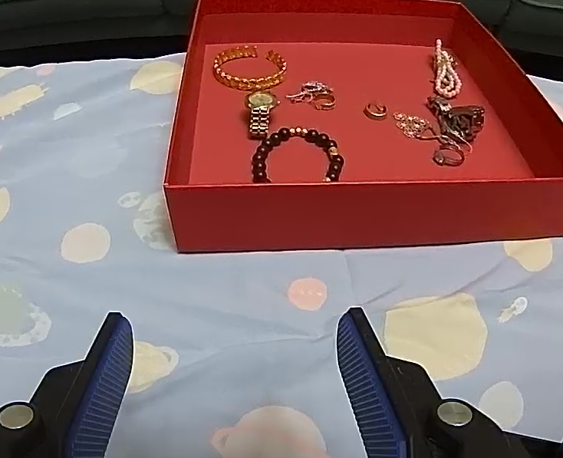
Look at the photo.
Q: Range to the tablecloth at (5, 228)?
A: Looks like 25.8 cm.
Q: The spot at (452, 140) — depth?
A: About 32.2 cm from the camera.
Q: Of the spot at (202, 196) and the spot at (126, 30), which lies nearer to the camera?
A: The spot at (202, 196), it seems.
